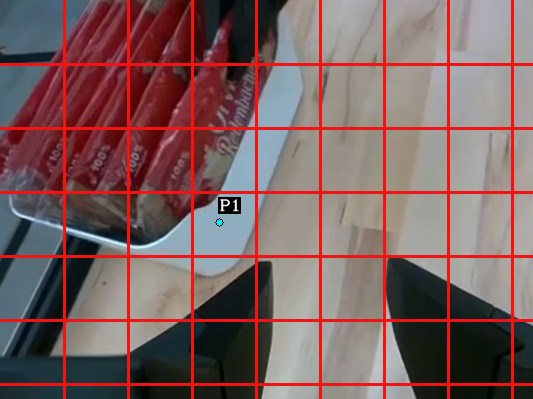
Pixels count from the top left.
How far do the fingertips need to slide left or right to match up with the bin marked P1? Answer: Best guess: 0.053 metres to the left.
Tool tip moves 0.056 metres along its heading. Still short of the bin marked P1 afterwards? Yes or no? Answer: yes
